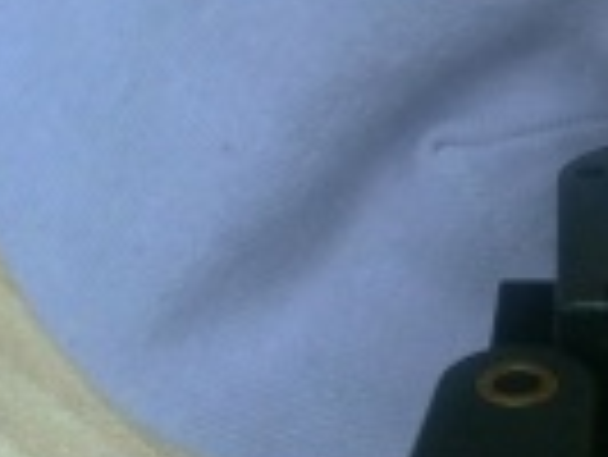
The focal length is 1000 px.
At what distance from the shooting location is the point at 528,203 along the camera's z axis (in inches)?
3.80

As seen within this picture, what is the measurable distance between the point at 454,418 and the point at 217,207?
4.2cm

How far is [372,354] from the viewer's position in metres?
0.098

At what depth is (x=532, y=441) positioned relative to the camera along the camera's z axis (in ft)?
0.208

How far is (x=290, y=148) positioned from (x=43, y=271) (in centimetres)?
2.9

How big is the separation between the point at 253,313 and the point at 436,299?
18mm

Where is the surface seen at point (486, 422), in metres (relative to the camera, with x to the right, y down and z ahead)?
(0.012, 0.013, 0.066)

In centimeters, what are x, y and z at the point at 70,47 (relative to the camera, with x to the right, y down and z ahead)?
(-2.3, -1.9, 11.1)

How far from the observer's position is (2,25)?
116 mm

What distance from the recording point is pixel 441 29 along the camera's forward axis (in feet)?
0.314

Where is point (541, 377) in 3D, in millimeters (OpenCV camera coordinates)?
(17, 11, 70)

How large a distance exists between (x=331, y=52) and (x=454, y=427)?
45 millimetres

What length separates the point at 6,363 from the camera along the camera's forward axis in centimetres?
12.8

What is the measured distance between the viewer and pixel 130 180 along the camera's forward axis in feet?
0.347

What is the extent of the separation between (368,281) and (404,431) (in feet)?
0.049

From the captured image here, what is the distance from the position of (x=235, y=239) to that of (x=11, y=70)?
3.2 cm

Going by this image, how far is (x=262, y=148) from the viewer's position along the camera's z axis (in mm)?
100

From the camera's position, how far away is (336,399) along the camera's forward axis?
0.322ft
